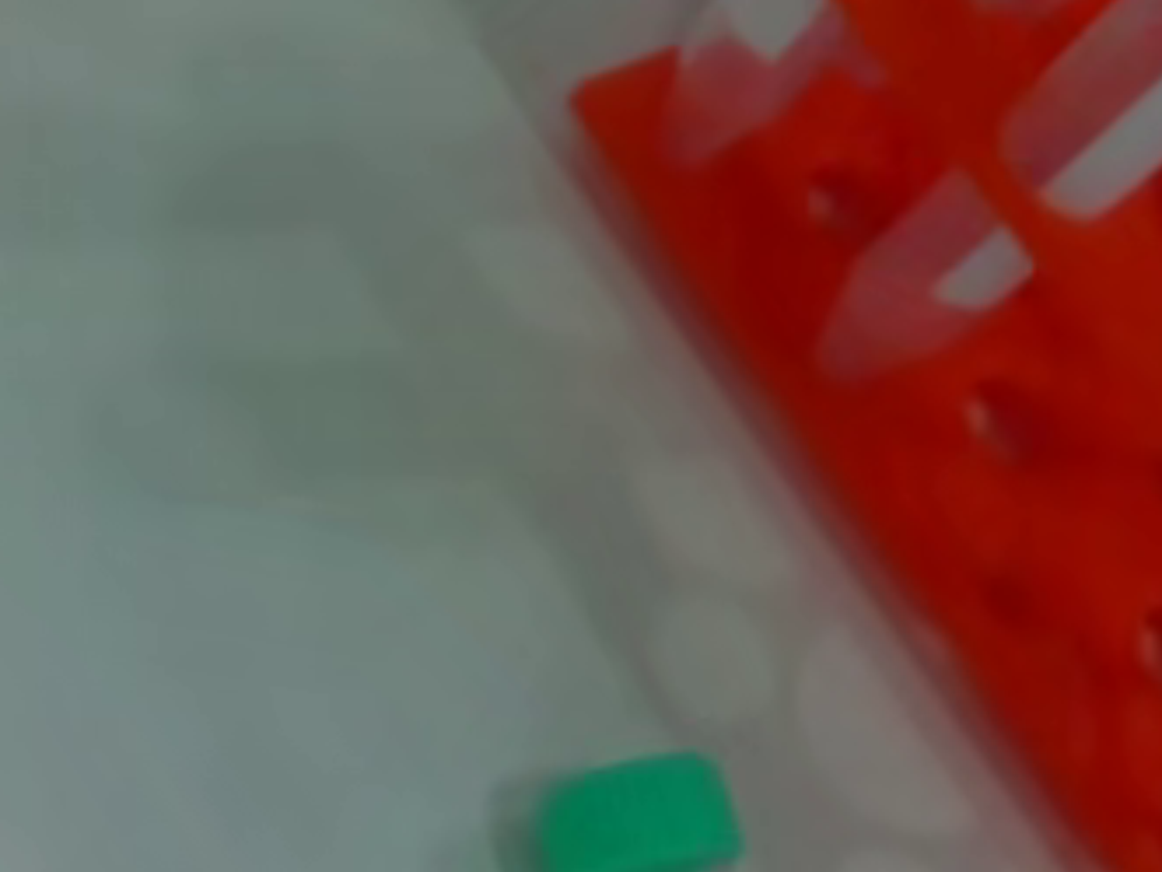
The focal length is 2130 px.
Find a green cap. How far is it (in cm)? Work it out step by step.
Pixel: (635, 824)
Edge pixels: (540, 847), (732, 806)
Size in pixels = √((732 − 540)² + (847 − 806)²) = 196 px
Physical size ≈ 2.0 cm
Depth = focal length × physical size / size in pixels = 2130 × 2.0 / 196 = 21.7 cm
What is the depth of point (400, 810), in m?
0.23
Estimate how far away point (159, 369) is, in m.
0.24
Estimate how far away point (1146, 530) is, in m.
0.27
